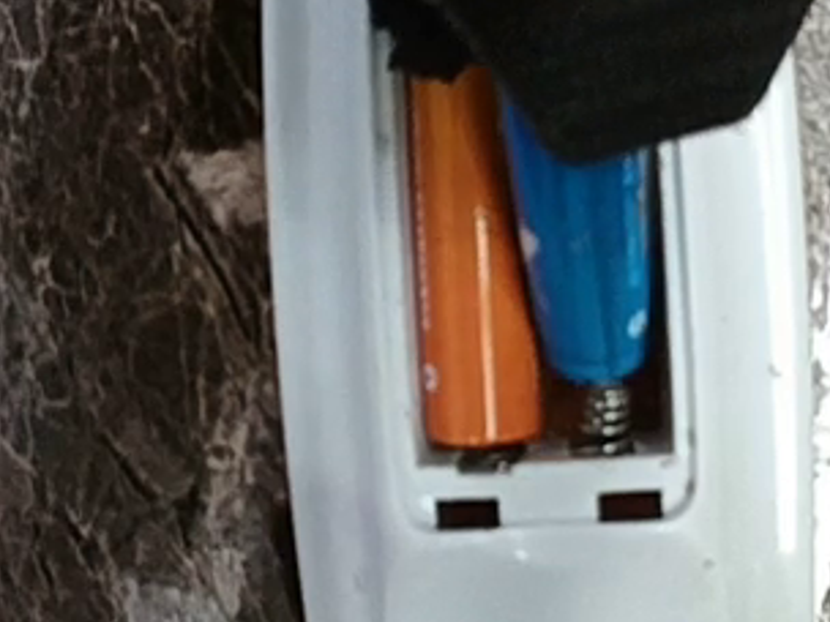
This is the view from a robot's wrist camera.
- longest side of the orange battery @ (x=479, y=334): 31 millimetres.
